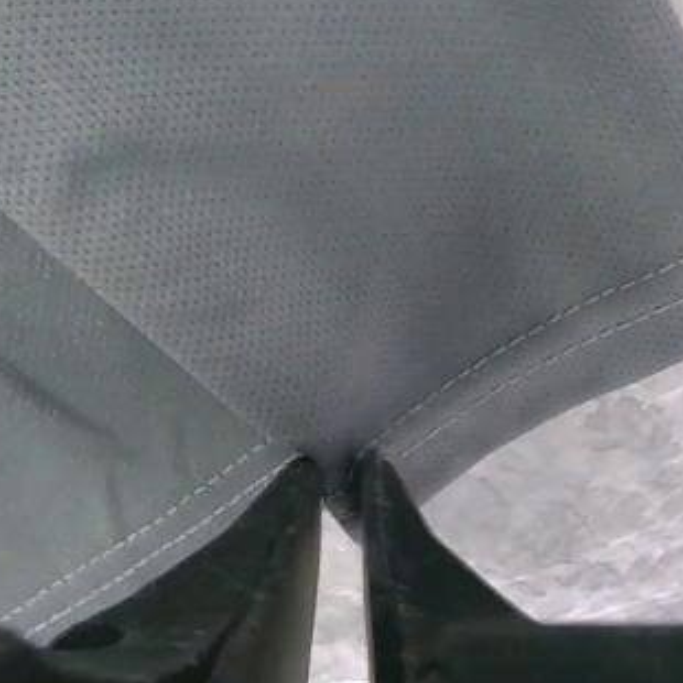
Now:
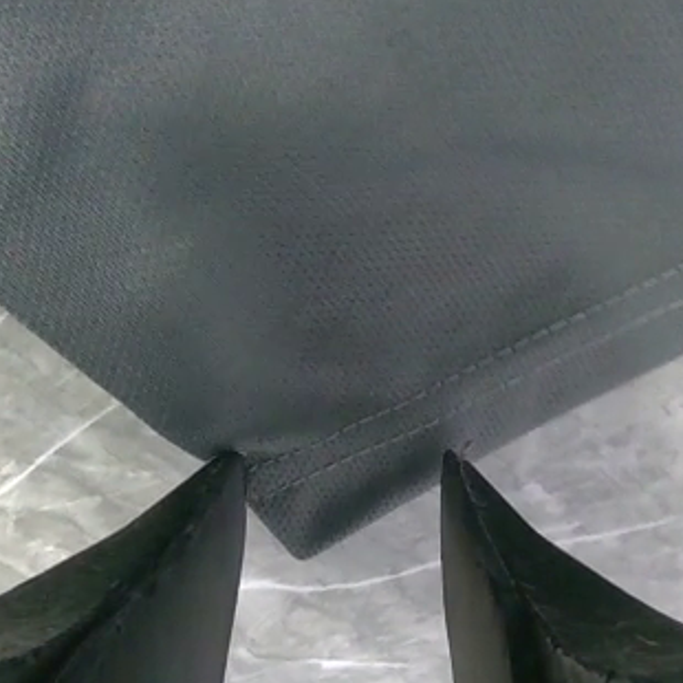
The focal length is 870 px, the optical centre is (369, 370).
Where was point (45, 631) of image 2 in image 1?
on the gripper
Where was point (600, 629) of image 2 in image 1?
on the gripper
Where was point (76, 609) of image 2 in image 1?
on the gripper
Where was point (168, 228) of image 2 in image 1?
out of view
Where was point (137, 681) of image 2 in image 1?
on the gripper
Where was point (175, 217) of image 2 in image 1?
out of view
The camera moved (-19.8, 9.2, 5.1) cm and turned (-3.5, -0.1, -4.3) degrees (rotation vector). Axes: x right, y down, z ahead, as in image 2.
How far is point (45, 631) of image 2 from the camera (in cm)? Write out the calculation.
In image 1: it moves with the camera, so can't triangulate
Estimated depth ≈ 7.6 cm
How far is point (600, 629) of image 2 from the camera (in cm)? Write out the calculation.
In image 1: it moves with the camera, so can't triangulate
Estimated depth ≈ 7.7 cm
